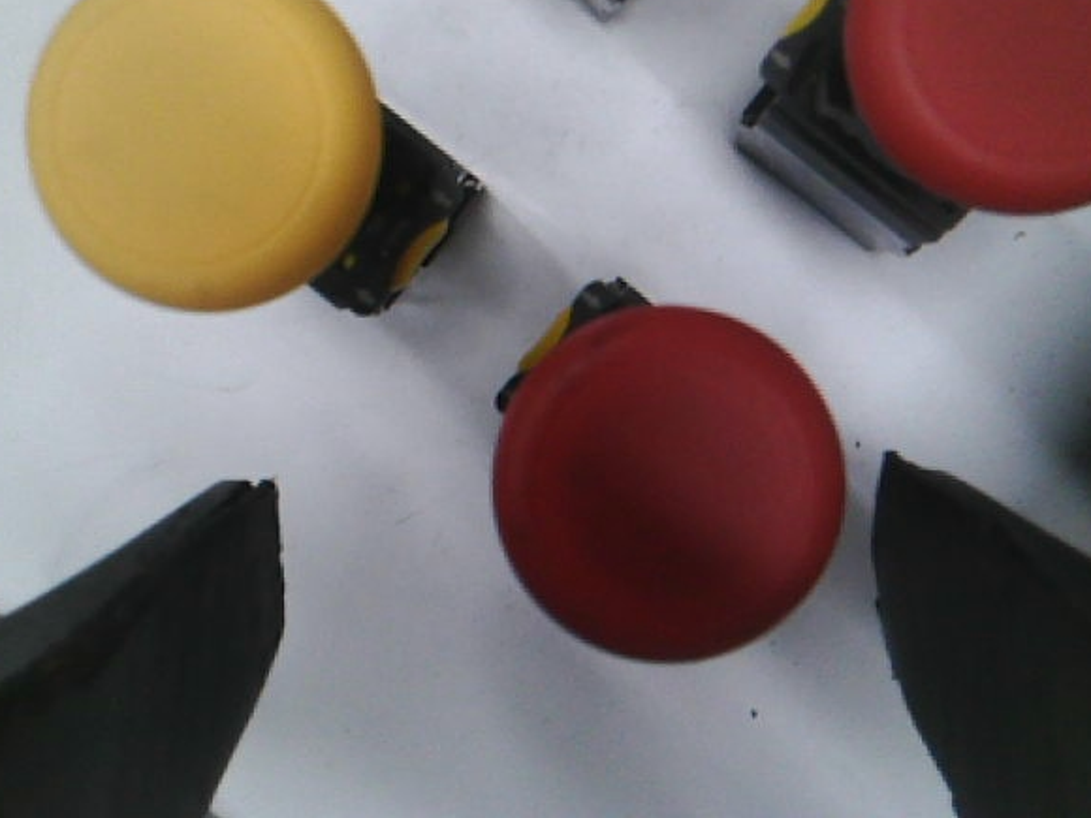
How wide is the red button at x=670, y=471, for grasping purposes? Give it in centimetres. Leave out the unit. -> 3.8
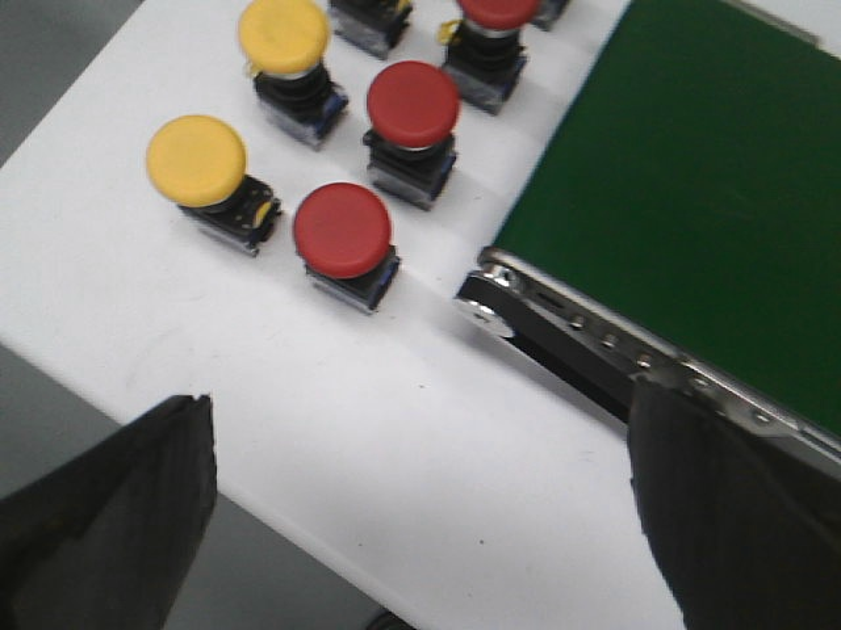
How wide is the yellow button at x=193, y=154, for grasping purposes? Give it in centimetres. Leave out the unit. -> 3.7
